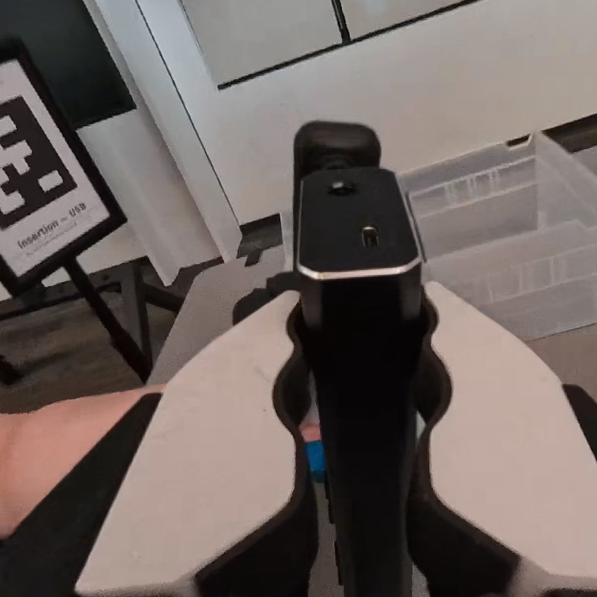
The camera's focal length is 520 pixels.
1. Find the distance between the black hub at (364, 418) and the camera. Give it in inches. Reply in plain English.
The black hub at (364, 418) has a depth from the camera of 4.7 inches.
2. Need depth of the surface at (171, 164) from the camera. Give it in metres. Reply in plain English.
The depth of the surface at (171, 164) is 2.776 metres.
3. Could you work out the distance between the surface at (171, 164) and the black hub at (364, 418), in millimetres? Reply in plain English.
The straight-line distance between the surface at (171, 164) and the black hub at (364, 418) is 2812 millimetres.
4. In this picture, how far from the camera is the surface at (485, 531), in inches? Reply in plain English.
The distance between the lens and the surface at (485, 531) is 2.5 inches.
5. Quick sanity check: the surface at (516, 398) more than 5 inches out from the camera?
Nope
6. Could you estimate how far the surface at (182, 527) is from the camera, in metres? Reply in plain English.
In camera coordinates, the surface at (182, 527) has a depth of 0.071 metres.
